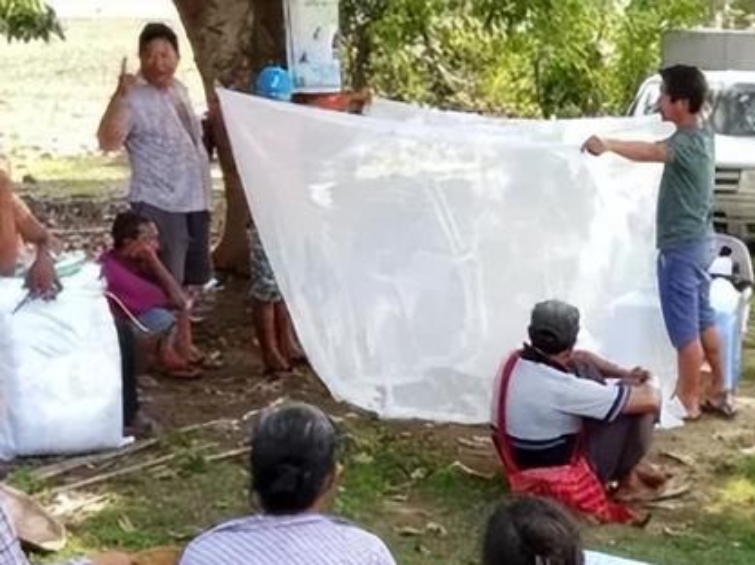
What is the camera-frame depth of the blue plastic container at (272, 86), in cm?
781.6
